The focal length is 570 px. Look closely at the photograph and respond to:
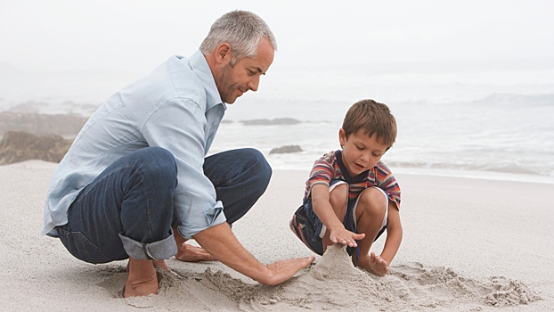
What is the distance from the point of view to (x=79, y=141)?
7.36ft

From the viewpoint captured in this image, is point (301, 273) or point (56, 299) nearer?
point (56, 299)

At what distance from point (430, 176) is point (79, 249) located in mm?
4854

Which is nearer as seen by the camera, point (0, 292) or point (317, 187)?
point (0, 292)

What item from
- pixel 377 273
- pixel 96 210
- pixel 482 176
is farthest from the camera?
pixel 482 176

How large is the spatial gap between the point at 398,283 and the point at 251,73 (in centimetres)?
108

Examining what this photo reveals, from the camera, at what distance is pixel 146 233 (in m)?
2.03

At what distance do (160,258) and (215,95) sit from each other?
661 millimetres

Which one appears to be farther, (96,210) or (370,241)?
(370,241)

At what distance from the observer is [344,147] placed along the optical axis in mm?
2678

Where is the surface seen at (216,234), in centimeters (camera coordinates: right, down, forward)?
(-22, 28, 205)

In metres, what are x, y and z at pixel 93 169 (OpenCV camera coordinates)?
(-0.71, 0.05, 2.20)

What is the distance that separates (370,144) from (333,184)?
25cm

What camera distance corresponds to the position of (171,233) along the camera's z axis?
2.14 meters

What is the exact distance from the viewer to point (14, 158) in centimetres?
726

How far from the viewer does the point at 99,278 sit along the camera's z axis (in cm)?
242

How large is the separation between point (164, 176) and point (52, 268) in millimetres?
963

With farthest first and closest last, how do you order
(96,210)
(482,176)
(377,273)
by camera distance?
(482,176) → (377,273) → (96,210)

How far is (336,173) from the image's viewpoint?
2.68m

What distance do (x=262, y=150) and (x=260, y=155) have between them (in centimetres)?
718

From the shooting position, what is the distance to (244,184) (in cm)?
252

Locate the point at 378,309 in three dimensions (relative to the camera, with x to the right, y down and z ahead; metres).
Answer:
(0.39, 0.59, 2.17)

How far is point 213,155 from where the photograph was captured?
2623 millimetres
